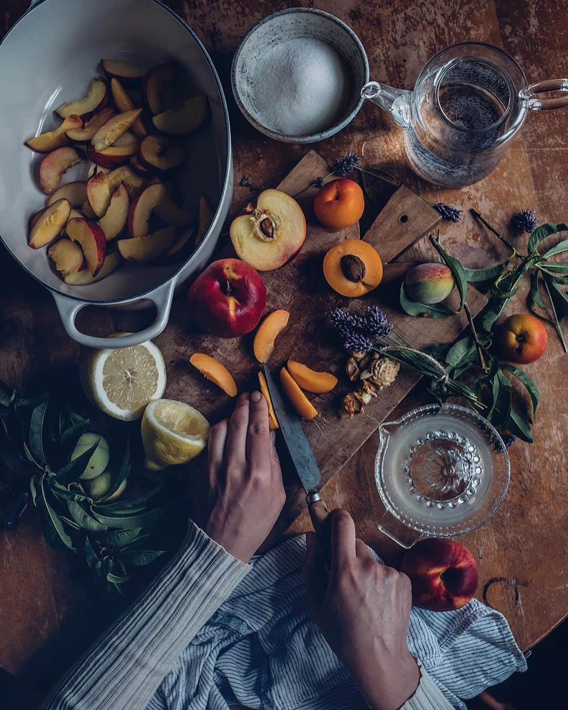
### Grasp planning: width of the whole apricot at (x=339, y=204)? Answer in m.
Close to 0.050 m.

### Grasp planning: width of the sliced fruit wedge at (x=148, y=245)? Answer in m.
Close to 0.024 m.

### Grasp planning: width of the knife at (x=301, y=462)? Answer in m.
Close to 0.020 m.

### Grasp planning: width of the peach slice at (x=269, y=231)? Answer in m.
Close to 0.074 m.

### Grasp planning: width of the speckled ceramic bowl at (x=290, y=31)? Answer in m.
Close to 0.127 m.

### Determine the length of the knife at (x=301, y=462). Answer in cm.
Estimated 20.4 cm.

